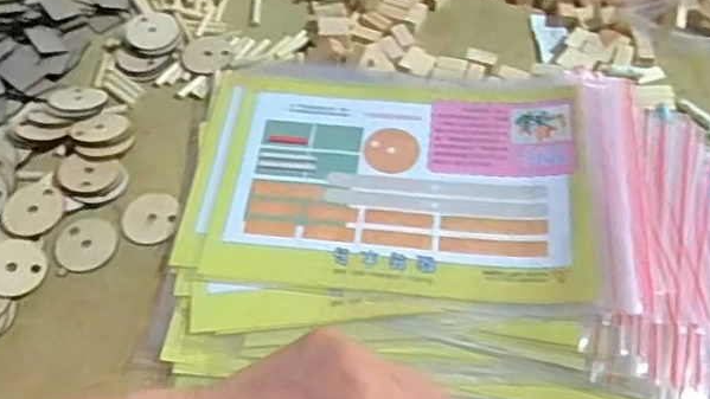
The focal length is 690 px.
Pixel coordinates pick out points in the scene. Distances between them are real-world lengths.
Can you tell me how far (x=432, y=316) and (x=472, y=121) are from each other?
5.22 inches

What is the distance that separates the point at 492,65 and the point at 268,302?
8.66 inches

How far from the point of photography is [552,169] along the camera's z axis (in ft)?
1.308

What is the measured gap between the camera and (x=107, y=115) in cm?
44.7

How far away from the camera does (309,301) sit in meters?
0.371

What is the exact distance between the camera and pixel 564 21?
49.0 centimetres

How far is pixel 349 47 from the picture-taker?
0.466 metres

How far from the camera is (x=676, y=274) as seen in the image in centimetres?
35.6

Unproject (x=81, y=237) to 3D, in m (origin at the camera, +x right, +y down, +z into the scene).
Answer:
(-0.160, 0.022, 0.402)

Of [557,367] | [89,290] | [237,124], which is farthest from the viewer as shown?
[237,124]

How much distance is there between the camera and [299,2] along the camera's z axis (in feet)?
1.665

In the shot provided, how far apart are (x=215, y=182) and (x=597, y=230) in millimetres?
220

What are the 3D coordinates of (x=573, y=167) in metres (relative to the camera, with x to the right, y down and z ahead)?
(0.125, -0.018, 0.395)

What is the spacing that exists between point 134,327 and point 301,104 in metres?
0.170

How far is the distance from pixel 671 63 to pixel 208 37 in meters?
0.320

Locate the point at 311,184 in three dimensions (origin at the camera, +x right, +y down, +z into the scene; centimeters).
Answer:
(-2.6, -0.9, 41.2)

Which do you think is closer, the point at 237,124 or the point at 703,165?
the point at 703,165

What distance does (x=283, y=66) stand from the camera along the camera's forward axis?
46.6cm

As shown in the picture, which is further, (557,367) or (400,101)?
(400,101)

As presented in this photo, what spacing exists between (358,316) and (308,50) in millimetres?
201

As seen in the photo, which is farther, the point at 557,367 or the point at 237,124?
the point at 237,124

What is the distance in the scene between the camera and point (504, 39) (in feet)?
1.579

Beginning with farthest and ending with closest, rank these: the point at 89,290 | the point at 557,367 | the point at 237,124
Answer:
the point at 237,124 > the point at 89,290 > the point at 557,367
